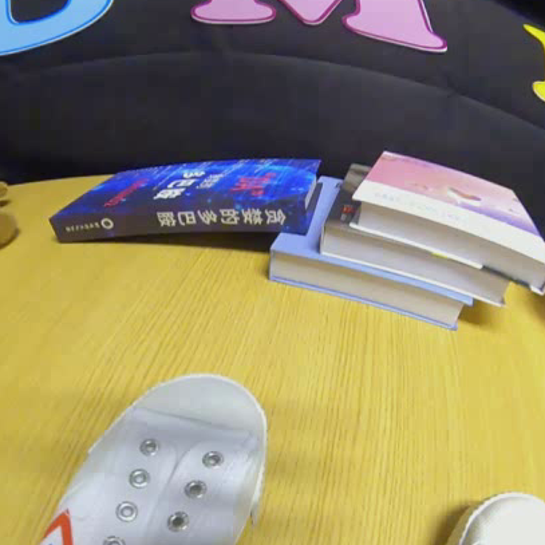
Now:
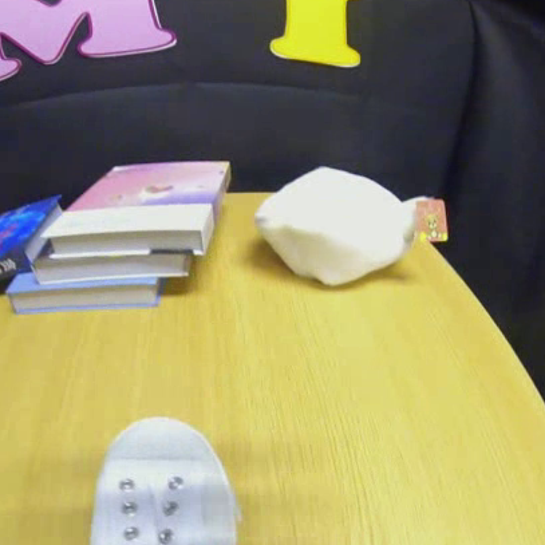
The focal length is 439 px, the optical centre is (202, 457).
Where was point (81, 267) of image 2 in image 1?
[381, 251]
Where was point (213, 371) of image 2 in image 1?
[529, 436]
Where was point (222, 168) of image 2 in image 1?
[513, 197]
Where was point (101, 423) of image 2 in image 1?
[412, 469]
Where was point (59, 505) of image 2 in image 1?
out of view
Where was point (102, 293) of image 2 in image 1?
[398, 293]
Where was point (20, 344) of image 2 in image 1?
[282, 322]
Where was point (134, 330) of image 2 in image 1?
[434, 351]
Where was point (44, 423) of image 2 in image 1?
[334, 447]
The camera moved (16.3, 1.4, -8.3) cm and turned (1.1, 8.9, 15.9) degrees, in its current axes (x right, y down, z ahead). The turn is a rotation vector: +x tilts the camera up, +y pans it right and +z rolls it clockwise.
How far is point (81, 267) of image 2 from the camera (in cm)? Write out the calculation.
Same point in image 1: (381, 251)
Lens distortion: too large to triangulate
Depth by eye ≈ 38.6 cm
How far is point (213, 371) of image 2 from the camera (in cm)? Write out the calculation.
Same point in image 1: (529, 436)
Lens distortion: too large to triangulate
Depth by eye ≈ 35.5 cm
